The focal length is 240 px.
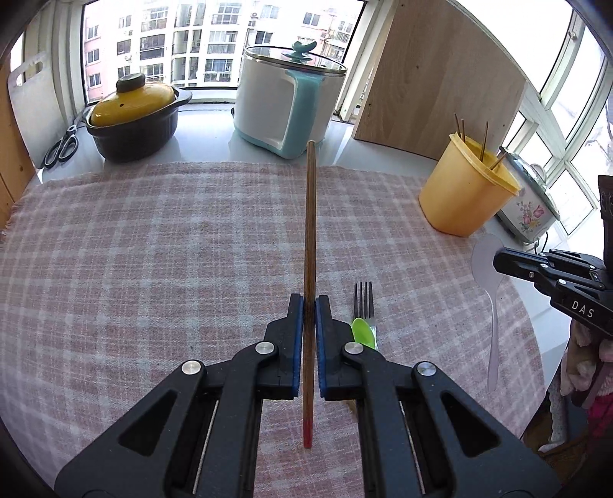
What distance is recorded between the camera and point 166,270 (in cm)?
20.2

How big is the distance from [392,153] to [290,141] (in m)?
0.293

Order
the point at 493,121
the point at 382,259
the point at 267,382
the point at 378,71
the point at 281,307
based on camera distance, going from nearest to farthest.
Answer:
the point at 267,382 < the point at 281,307 < the point at 382,259 < the point at 378,71 < the point at 493,121

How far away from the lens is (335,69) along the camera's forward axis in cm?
26.7

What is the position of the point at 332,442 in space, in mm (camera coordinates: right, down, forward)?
(22, 173, 149)

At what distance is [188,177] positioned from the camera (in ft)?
0.914

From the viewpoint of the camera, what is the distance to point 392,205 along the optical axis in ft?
1.162

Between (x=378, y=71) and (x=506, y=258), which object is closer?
(x=506, y=258)

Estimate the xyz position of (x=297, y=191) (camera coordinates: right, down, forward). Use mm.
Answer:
(-13, -69, 314)

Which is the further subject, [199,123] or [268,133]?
[199,123]

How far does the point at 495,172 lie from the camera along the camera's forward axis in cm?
31.9

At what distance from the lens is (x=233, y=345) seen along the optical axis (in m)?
0.183

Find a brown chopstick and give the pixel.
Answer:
[310,238]

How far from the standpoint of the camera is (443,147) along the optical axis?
20.54 inches

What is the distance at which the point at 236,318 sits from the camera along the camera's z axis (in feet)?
0.649

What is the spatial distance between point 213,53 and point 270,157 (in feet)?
1.027

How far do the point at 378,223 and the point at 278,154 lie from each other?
0.587 ft

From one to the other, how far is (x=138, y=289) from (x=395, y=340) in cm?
26.5

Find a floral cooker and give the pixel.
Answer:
[529,207]
